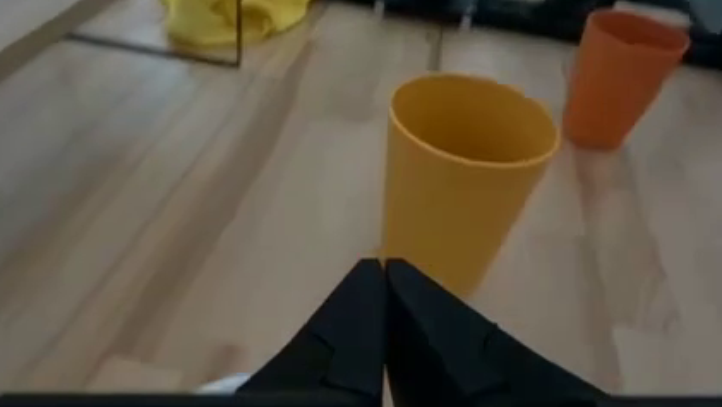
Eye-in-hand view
Looking at this photo, what's the depth of pixel (x=122, y=141)? A rough figure will do. Write numbers in words.
Answer:
four hundred thirty-three millimetres
Pixel (x=83, y=205) is how far from the camera? A rough figure will do. Write numbers in words.
Answer:
three hundred seventy-five millimetres
Estimate the real-world distance between pixel (x=409, y=277) and pixel (x=122, y=141). A rough figure will do. Write numbers in words.
Answer:
three hundred ninety-seven millimetres
camera-to-pixel (x=120, y=62) minus camera-to-pixel (x=513, y=255)? A rough figure will do. Write numbers in words.
Answer:
one hundred thirty-four millimetres
